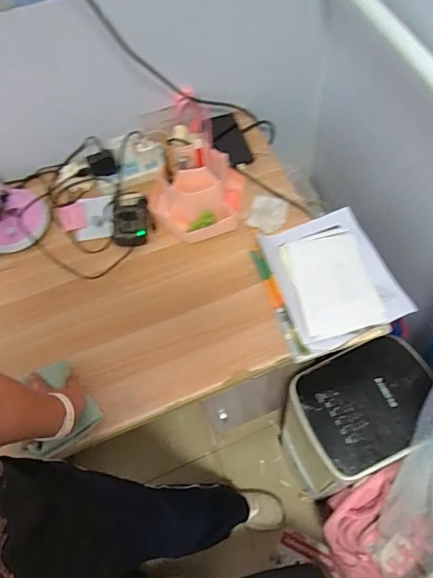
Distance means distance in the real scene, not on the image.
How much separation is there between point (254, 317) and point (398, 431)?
0.355m

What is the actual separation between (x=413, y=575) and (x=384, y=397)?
2.008 feet

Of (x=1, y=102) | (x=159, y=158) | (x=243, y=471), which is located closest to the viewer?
(x=1, y=102)

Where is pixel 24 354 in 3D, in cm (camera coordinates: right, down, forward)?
(-33.8, 12.2, 83.1)

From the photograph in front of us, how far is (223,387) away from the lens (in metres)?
0.782

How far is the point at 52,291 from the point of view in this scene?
888 mm

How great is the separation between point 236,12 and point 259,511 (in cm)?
121.0

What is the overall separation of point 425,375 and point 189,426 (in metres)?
0.746

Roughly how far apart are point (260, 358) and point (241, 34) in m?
0.677

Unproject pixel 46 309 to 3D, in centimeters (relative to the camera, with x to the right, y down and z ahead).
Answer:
(-31.3, 4.4, 87.4)

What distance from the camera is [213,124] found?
1.063 metres

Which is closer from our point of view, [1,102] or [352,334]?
[352,334]

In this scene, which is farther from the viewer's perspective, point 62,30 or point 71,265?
point 71,265

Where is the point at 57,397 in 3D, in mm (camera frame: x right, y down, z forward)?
(-220, 155, 643)

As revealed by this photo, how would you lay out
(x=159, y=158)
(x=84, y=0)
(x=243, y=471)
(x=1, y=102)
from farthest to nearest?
(x=243, y=471) > (x=159, y=158) > (x=1, y=102) > (x=84, y=0)

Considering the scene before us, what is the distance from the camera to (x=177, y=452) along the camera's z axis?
1365mm

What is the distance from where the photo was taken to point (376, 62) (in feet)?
3.263

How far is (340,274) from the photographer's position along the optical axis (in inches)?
32.38

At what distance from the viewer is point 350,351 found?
92.1 cm

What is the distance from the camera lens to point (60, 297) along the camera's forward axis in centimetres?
88.3

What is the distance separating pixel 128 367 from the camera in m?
0.807

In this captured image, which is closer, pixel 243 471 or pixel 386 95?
pixel 386 95

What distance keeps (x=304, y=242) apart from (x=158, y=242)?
291mm
